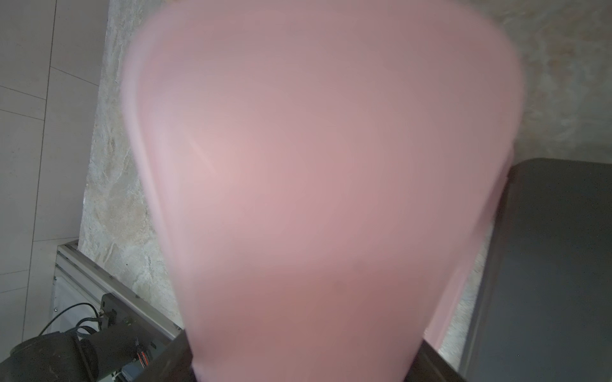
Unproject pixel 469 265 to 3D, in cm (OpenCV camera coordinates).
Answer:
(14.2, 4.8, 17.6)

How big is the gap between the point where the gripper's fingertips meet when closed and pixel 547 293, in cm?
18.4

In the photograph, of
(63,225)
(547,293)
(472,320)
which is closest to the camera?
(547,293)

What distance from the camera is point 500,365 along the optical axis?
16.1cm

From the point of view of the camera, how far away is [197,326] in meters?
0.078

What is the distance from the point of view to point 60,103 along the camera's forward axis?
0.452 m

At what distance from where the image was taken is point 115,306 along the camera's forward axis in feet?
1.277

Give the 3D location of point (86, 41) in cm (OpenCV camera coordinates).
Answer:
(-45.1, -32.5, 46.1)

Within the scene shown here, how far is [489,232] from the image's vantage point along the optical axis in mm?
170

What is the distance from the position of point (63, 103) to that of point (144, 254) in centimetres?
37.1

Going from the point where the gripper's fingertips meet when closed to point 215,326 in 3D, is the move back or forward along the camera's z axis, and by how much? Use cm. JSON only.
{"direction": "back", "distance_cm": 1.9}

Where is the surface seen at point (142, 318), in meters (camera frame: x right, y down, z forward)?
(-0.258, 0.181, 0.361)

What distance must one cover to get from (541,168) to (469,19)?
12.6cm

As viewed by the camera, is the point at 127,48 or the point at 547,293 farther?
the point at 127,48

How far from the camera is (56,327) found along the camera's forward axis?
0.498 metres

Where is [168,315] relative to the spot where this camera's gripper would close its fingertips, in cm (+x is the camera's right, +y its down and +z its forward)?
(-20.9, 12.1, 25.4)

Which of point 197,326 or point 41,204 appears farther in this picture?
point 41,204

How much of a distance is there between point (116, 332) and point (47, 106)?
0.448 m

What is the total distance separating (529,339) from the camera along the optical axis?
154 millimetres

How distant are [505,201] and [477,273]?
59 millimetres

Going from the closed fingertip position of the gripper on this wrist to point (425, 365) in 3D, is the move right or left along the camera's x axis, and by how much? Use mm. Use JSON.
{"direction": "right", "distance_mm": 38}

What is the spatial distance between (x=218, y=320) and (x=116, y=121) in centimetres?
48.7

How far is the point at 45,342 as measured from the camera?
276mm

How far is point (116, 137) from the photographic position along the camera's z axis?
1.334 ft

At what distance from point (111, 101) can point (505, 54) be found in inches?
22.77

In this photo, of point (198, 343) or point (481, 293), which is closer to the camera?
point (198, 343)

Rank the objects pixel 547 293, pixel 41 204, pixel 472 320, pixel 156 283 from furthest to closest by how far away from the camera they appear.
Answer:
1. pixel 41 204
2. pixel 156 283
3. pixel 472 320
4. pixel 547 293
